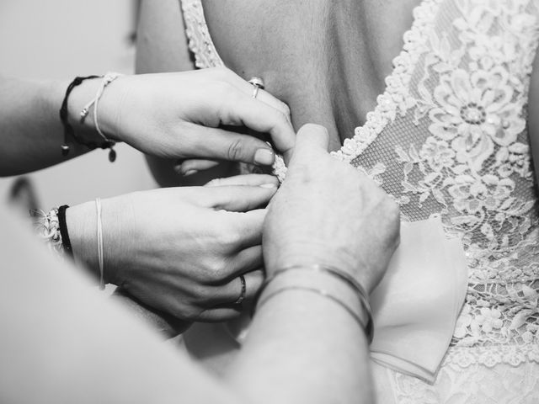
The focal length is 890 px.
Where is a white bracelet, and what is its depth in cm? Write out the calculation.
Location: (100, 244)
Edge pixels: (98, 198), (102, 289)
Apparent size = √((102 − 98)² + (289 − 198)²) = 91 px
Actual size ≈ 6.2 cm
Depth = focal length × actual size / apparent size = 890 × 6.2 / 91 = 60.6 cm
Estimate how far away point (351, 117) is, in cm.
58.2
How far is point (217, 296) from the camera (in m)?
0.59
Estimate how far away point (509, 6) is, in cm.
50.9
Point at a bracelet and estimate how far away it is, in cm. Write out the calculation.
Location: (344, 279)
Edge pixels: (278, 269), (371, 310)
Apparent size = √((371 − 278)² + (310 − 269)²) = 102 px
Actual size ≈ 5.5 cm
Depth = focal length × actual size / apparent size = 890 × 5.5 / 102 = 48.0 cm
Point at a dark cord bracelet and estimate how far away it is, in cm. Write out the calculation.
Location: (66, 120)
Edge pixels: (66, 155), (75, 77)
Apparent size = √((75 − 66)² + (155 − 77)²) = 79 px
Actual size ≈ 6.0 cm
Depth = focal length × actual size / apparent size = 890 × 6.0 / 79 = 67.6 cm
